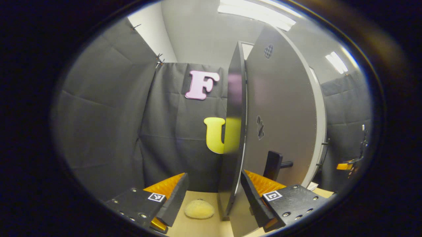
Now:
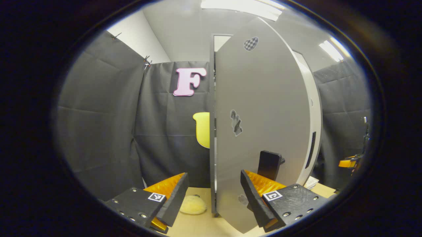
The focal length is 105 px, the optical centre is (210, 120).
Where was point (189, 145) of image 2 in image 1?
[198, 149]
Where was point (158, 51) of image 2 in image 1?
[168, 51]
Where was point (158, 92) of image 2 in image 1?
[169, 92]
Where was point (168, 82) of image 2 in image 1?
[180, 83]
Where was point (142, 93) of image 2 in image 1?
[152, 92]
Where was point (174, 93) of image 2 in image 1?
[186, 95]
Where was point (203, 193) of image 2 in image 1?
[207, 197]
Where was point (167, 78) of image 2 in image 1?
[179, 79]
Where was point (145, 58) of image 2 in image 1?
[158, 56]
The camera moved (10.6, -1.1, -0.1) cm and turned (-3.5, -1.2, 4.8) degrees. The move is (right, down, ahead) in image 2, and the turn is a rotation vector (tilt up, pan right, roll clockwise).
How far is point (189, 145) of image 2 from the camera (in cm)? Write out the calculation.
Match in image 1: (198, 149)
Lens distortion: too large to triangulate
Depth ≈ 79.0 cm
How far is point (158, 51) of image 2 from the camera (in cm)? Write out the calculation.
Match in image 1: (168, 51)
Lens distortion: too large to triangulate
Depth ≈ 168.9 cm
